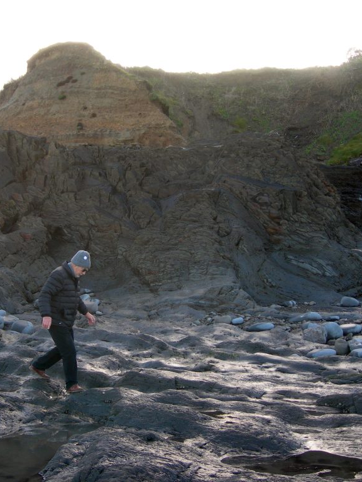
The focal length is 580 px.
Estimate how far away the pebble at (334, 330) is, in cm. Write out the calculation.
Edge pixels: (324, 330), (343, 330)
Physical size ≈ 28.7 cm
Size in pixels = 343 - 324 = 19 px
Depth = focal length · physical size / size in pixels = 580 · 28.7 / 19 = 876.1 cm
